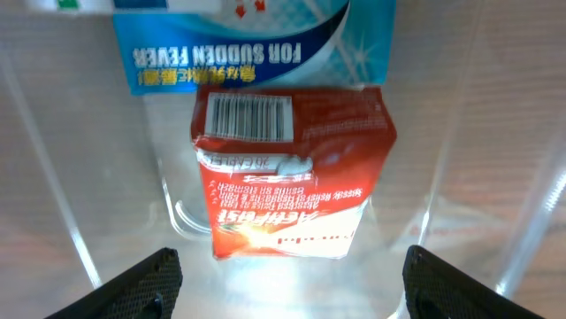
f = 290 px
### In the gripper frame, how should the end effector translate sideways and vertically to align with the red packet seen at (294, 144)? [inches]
Right 0.2in; up 1.2in.

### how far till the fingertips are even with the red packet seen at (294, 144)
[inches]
1.1in.

